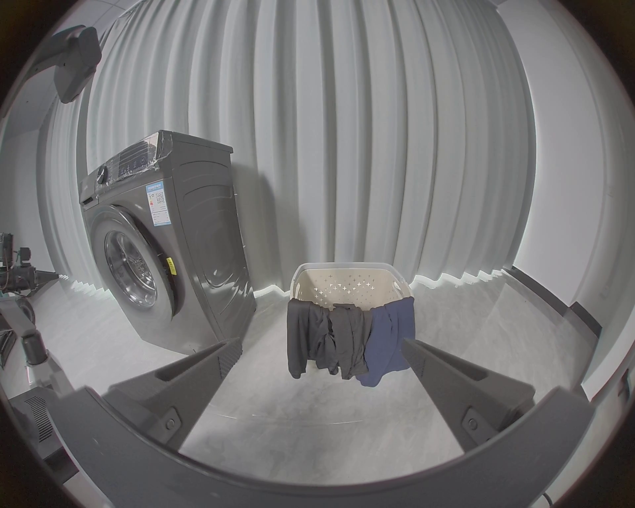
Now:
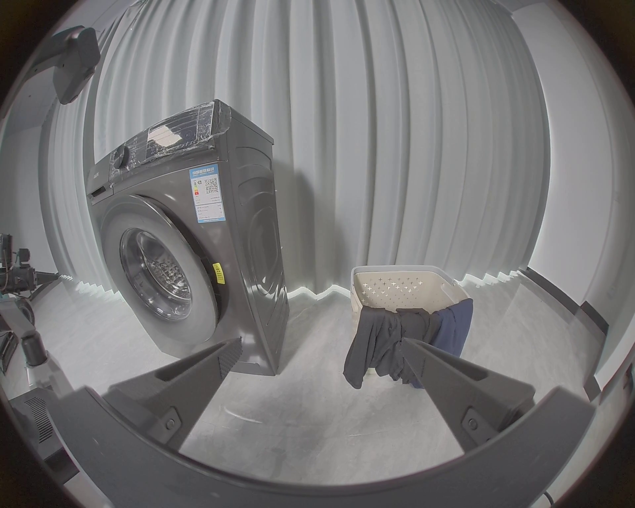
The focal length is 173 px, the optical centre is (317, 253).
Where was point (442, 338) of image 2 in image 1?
[376, 335]
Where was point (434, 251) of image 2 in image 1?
[402, 250]
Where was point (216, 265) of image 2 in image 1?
[169, 259]
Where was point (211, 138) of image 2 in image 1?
[156, 162]
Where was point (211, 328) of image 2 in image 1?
[169, 313]
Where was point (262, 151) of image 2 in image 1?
[216, 161]
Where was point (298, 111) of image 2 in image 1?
[260, 119]
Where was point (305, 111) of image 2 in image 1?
[266, 119]
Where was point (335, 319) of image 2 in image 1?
hidden
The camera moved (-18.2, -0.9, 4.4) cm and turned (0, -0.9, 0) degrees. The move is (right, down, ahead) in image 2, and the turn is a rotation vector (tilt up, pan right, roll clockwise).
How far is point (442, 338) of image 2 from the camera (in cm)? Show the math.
Same point in image 1: (376, 335)
Lens distortion: too large to triangulate
Estimated depth ≈ 40.0 cm
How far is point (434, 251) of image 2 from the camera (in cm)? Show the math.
Same point in image 1: (402, 250)
Lens distortion: too large to triangulate
Estimated depth ≈ 95.3 cm
